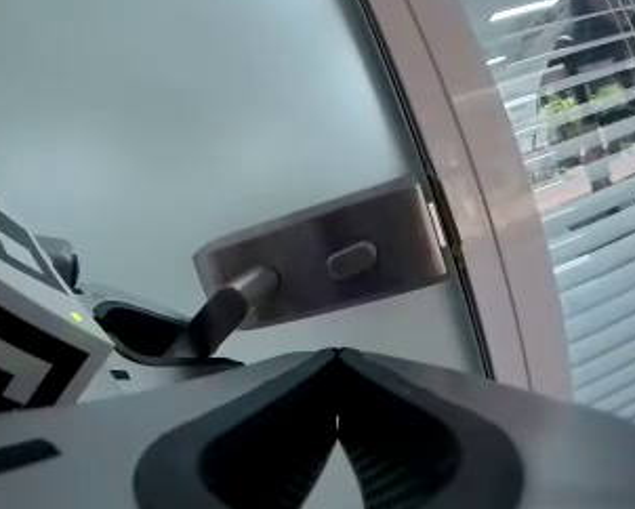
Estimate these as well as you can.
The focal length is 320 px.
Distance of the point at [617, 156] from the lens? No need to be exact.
17 cm
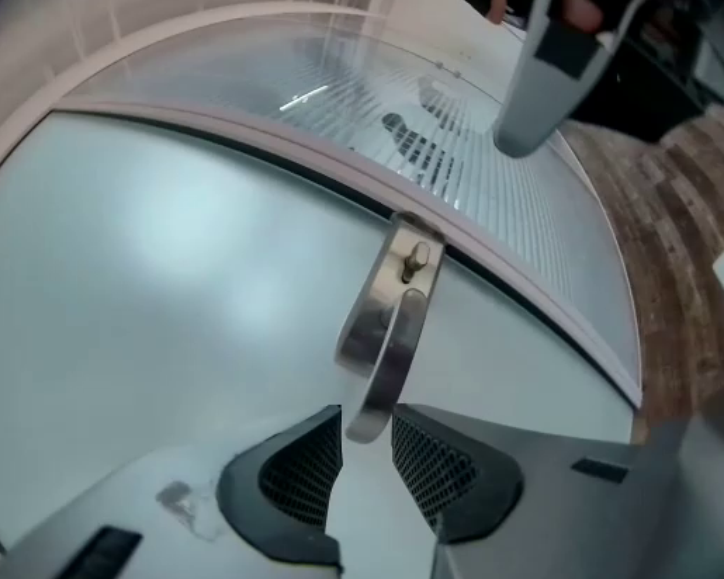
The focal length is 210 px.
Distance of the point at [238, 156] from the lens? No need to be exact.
25 cm
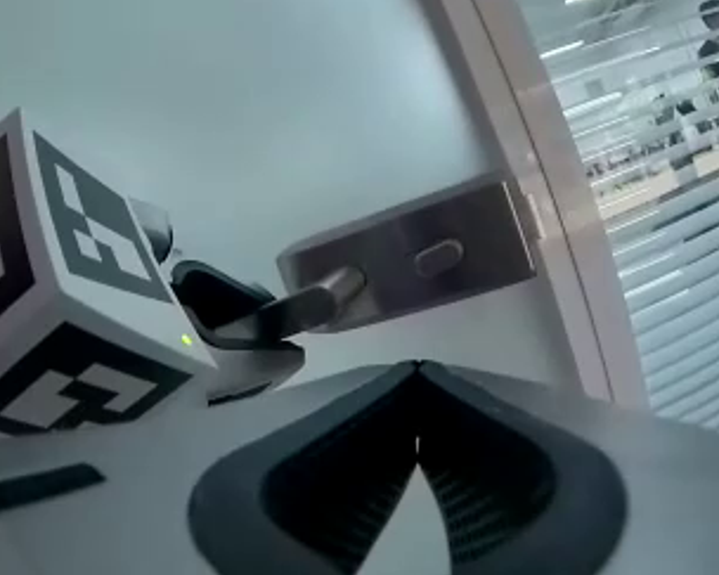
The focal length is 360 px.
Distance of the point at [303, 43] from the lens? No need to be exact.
29 cm
